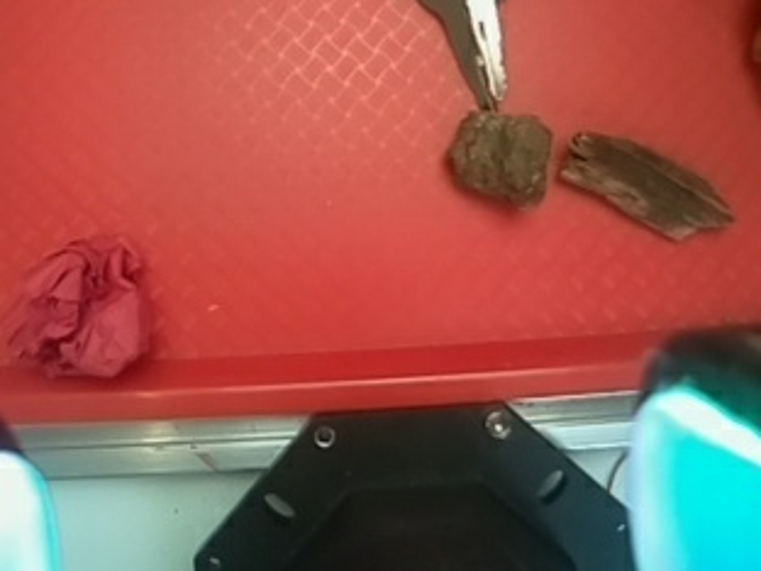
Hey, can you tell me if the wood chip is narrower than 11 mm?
No
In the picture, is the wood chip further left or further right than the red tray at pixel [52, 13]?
Right
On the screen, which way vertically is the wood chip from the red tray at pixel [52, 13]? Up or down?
Down
